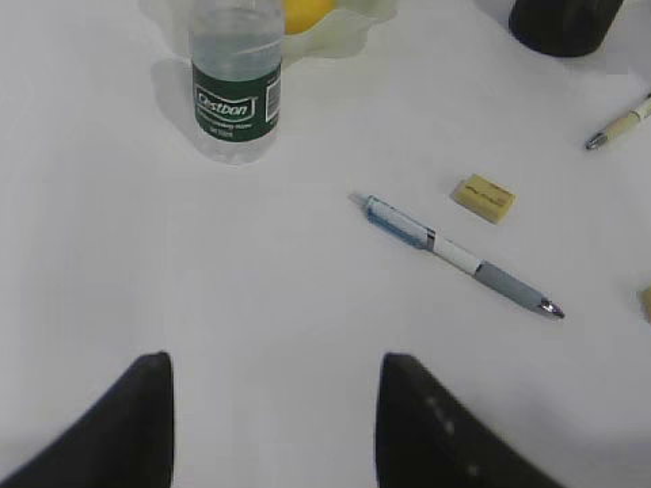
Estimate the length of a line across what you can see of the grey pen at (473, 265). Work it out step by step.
Real size ≈ 15.0 cm
Endpoints: (350, 196), (562, 316)
Size in the image = √((562 − 350)² + (316 − 196)²) = 244 px
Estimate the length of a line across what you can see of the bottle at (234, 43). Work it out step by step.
Real size ≈ 5.5 cm
Endpoints: (190, 43), (281, 43)
Size in the image = 281 − 190 = 91 px
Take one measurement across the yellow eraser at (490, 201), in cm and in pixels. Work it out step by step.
Real size ≈ 3.5 cm
Endpoints: (460, 185), (507, 211)
Size in the image = √((507 − 460)² + (211 − 185)²) = 54 px
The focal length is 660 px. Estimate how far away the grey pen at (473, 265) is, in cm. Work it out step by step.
Depth = focal length × real size / size in the image = 660 × 15.0 / 244 = 40.6 cm
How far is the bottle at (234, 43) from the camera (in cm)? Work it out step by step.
Depth = focal length × real size / size in the image = 660 × 5.5 / 91 = 39.9 cm
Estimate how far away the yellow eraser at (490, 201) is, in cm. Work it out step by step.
Depth = focal length × real size / size in the image = 660 × 3.5 / 54 = 42.8 cm
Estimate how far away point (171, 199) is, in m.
0.451
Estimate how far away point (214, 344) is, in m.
0.385
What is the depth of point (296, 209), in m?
0.449
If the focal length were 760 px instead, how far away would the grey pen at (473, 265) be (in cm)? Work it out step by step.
Depth = focal length × real size / size in the image = 760 × 15.0 / 244 = 46.7 cm
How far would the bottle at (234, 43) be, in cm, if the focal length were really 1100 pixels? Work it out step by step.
Depth = focal length × real size / size in the image = 1100 × 5.5 / 91 = 66.5 cm
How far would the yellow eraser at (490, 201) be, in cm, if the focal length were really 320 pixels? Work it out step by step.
Depth = focal length × real size / size in the image = 320 × 3.5 / 54 = 20.7 cm
